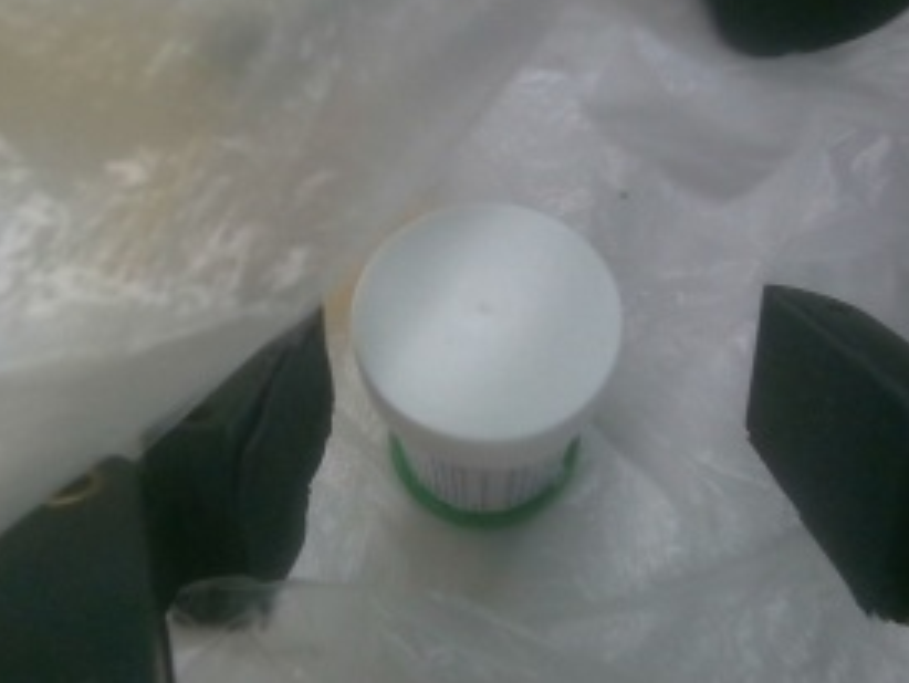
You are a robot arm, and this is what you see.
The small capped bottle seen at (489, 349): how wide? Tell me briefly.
I'd estimate 4.2 centimetres.
